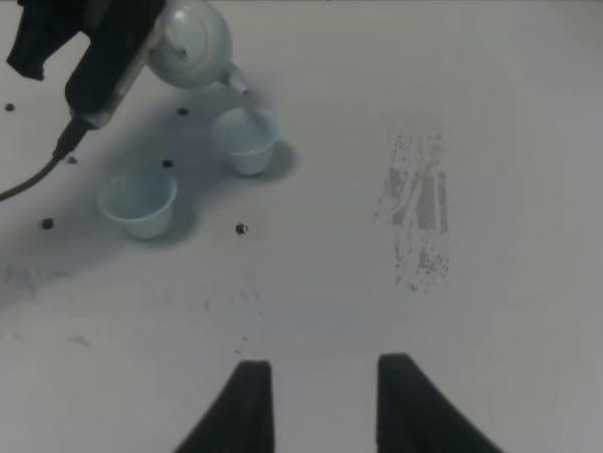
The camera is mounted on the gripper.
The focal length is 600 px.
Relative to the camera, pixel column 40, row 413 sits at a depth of 38.4 cm.
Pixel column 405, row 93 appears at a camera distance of 57.9 cm.
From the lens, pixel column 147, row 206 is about 47.4 cm away.
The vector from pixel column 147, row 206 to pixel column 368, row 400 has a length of 22.6 cm.
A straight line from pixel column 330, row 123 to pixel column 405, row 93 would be 8.2 cm long.
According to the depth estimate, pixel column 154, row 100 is 58.9 cm from the camera.
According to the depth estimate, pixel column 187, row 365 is 40.1 cm from the camera.
